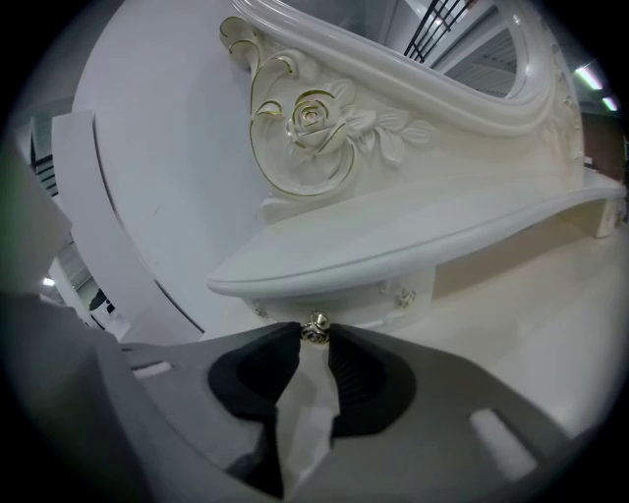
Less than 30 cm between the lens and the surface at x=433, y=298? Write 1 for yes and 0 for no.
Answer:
1
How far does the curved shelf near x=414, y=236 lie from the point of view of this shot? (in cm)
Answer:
6.2 cm
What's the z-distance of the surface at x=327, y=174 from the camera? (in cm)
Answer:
16.2 cm
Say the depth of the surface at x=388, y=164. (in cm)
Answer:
14.3 cm
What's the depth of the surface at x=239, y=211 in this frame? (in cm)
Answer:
25.3 cm
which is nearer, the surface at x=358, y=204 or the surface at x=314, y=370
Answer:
The surface at x=314, y=370
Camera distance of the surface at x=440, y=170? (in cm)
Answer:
12.9 cm
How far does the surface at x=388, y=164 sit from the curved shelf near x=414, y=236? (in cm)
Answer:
12.7 cm
